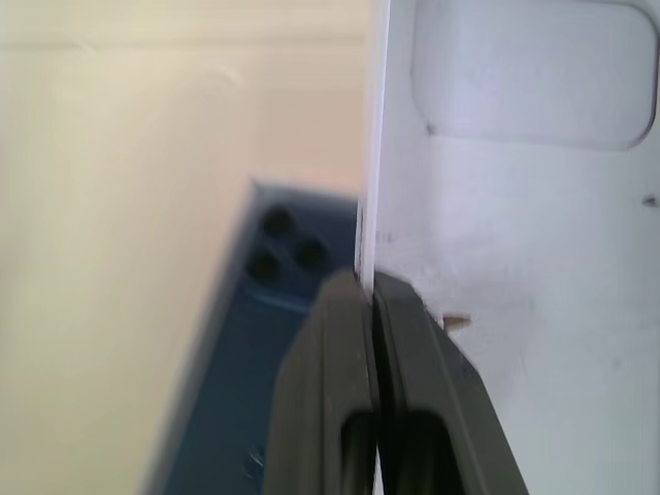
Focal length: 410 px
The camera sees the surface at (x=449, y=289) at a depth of 0.114 metres.
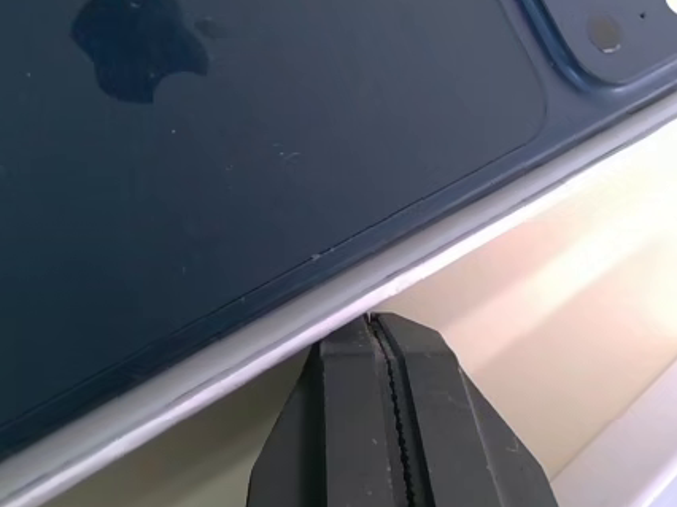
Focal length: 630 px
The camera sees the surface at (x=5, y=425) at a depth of 0.069 metres.
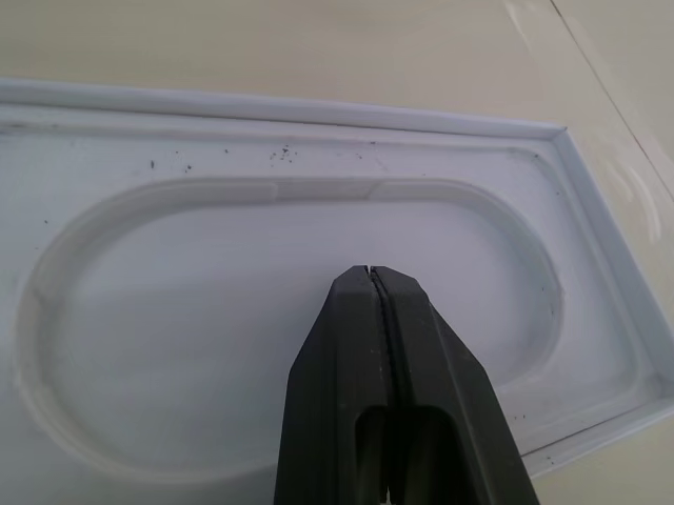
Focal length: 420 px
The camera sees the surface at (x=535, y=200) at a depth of 0.141 metres.
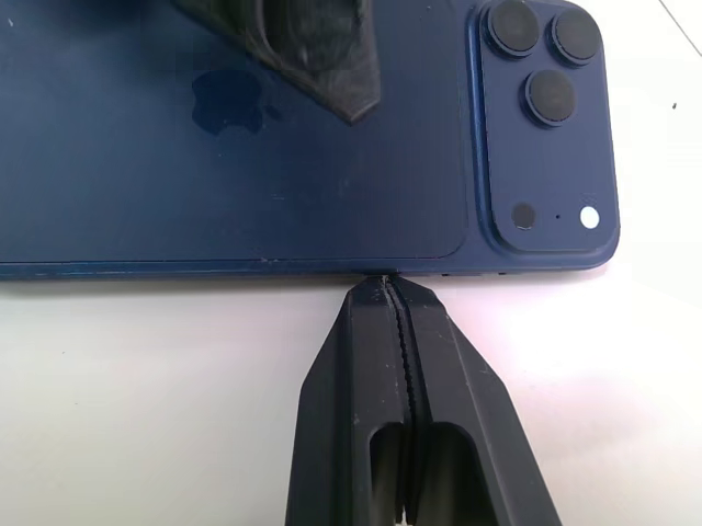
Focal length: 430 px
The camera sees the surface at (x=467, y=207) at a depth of 0.102 metres.
